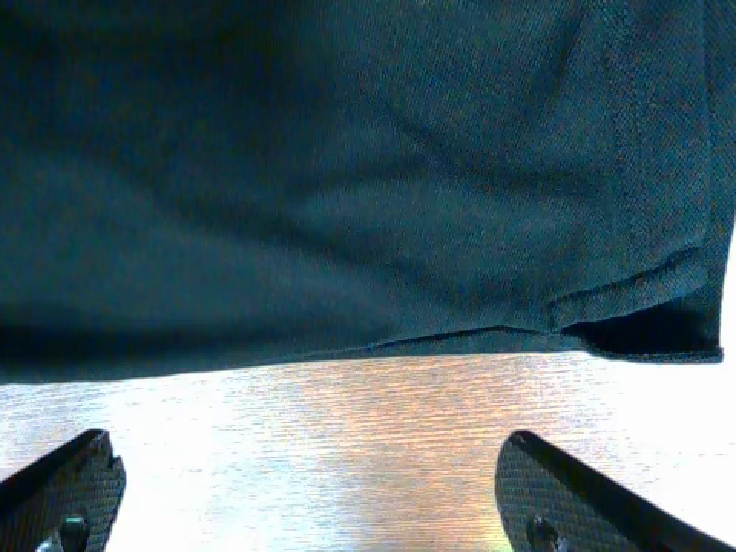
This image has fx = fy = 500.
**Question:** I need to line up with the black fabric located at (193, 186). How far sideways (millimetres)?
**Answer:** Left 39 millimetres

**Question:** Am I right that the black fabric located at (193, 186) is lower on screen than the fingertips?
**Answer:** No

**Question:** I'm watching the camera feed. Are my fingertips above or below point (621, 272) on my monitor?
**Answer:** Below

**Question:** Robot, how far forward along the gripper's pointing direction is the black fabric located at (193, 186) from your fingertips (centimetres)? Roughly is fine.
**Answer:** 9 centimetres

